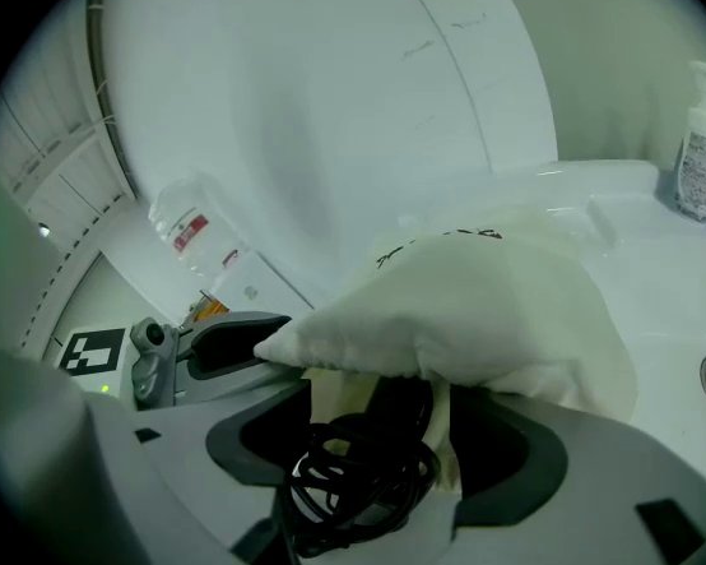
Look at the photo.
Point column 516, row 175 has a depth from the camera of 0.18 m.
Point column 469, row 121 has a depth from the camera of 0.18 m.
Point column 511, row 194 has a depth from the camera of 0.19 m.
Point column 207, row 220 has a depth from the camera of 0.78 m.
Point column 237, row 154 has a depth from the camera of 0.46 m.
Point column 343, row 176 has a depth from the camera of 0.35 m.
